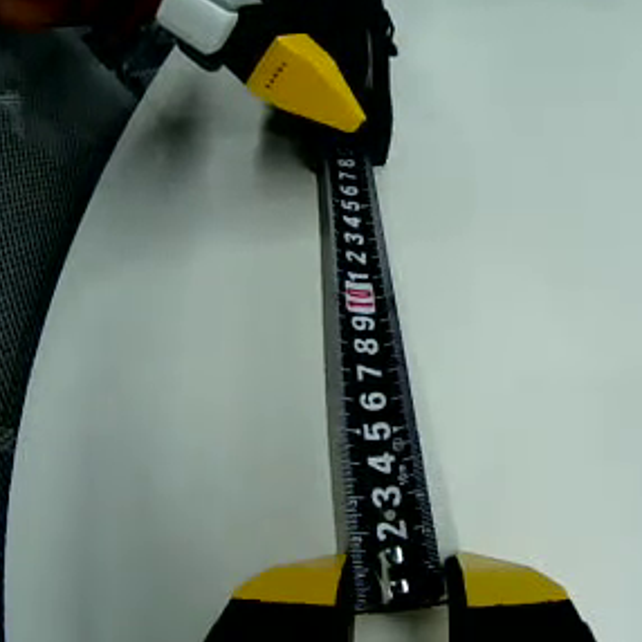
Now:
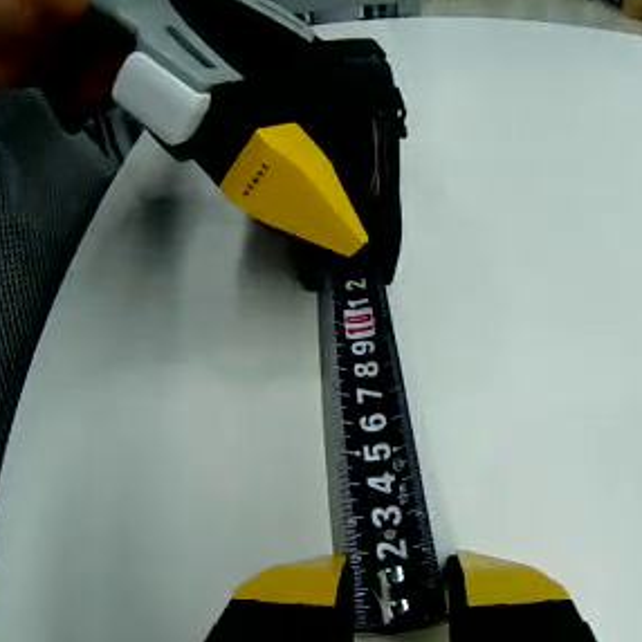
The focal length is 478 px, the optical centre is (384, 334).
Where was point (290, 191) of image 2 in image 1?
[303, 83]
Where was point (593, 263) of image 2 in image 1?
[560, 152]
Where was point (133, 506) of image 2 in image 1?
[165, 343]
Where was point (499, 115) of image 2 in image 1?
[482, 42]
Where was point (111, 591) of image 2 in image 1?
[141, 416]
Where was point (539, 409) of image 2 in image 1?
[511, 254]
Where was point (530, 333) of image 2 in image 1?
[503, 200]
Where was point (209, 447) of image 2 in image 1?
[233, 291]
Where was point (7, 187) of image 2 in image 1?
[44, 113]
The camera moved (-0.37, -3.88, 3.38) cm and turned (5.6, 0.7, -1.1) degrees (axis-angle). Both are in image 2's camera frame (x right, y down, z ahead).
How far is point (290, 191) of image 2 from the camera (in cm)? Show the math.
Match in image 1: (303, 83)
Lens distortion: too large to triangulate
Depth by eye ≈ 14.2 cm
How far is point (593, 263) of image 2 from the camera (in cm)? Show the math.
Match in image 1: (560, 152)
Lens distortion: too large to triangulate
Depth by eye ≈ 20.0 cm
